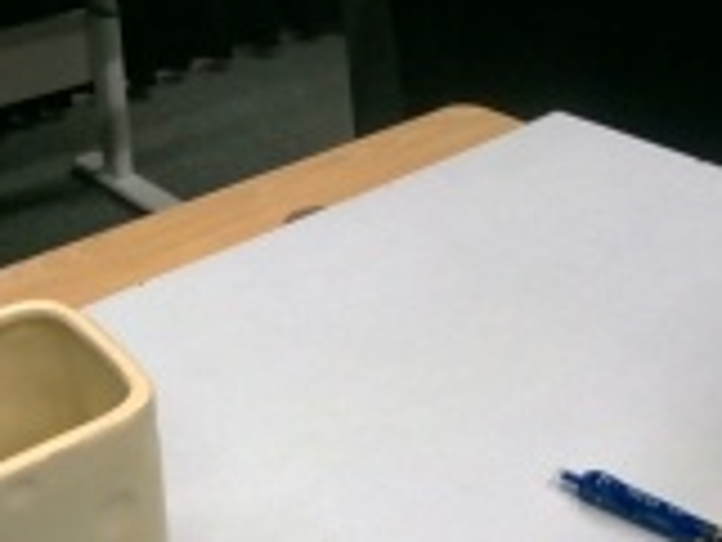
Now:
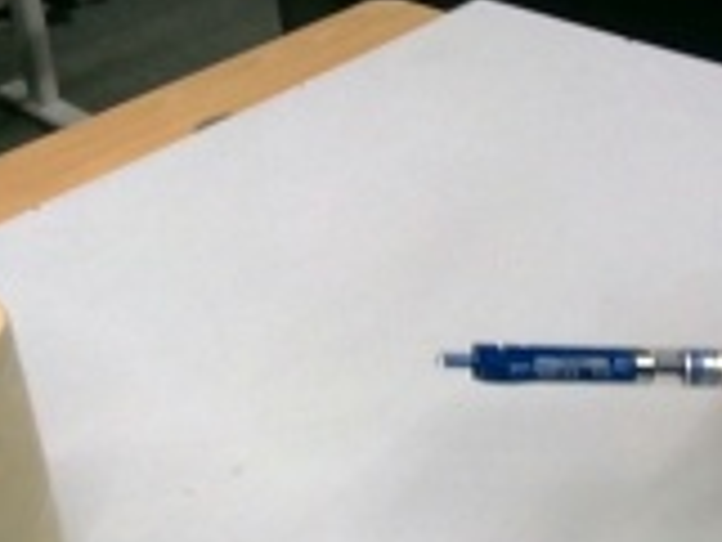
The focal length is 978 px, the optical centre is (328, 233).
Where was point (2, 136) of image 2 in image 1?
[81, 205]
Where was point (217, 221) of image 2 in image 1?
[309, 308]
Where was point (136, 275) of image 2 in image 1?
[234, 353]
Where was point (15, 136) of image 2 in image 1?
[88, 206]
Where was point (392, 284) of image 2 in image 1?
[472, 379]
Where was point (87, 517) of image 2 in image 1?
out of view
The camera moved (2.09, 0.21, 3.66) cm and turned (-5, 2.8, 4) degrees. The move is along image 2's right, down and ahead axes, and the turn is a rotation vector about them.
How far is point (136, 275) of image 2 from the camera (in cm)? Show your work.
Same point in image 1: (234, 353)
Lens distortion: small
Corrected for the turn = (234, 353) rotated by (5, -2.8, -4) degrees = (192, 275)
Disparity in x = 192 - 136 = 56 px
Pixels from centre = 192 - 328 = -136 px
Depth = (focal length * move right - pixels from centre * move ahead) / disparity = (978 * 2.09 - (-136) * 3.66) / 56 = (2044.02 - (-497.76)) / 56 = 2541.78 / 56 = 45.4 cm
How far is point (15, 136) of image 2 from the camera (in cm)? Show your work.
Same point in image 1: (88, 206)
Lens distortion: small
Corrected for the turn = (88, 206) rotated by (5, -2.8, -4) degrees = (31, 138)
Disparity in x = 31 - 15 = 16 px
Pixels from centre = 31 - 328 = -297 px
Depth = (focal length * move right - pixels from centre * move ahead) / disparity = (978 * 2.09 - (-297) * 3.66) / 16 = (2044.02 - (-1087.02)) / 16 = 3131.04 / 16 = 195.7 cm
